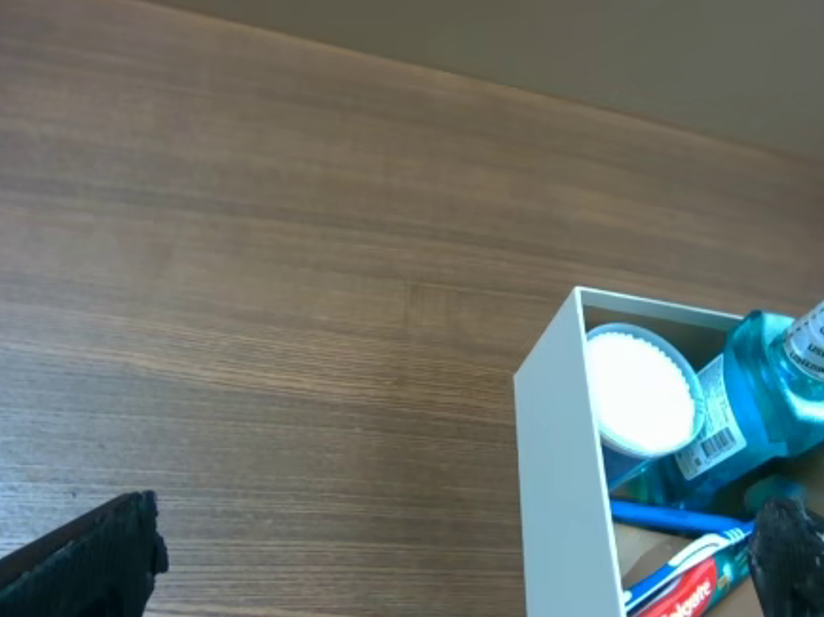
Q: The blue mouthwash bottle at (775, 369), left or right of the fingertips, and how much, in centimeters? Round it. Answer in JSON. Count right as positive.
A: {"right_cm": 16}
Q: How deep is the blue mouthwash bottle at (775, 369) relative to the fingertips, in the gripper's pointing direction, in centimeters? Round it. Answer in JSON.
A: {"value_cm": 20}
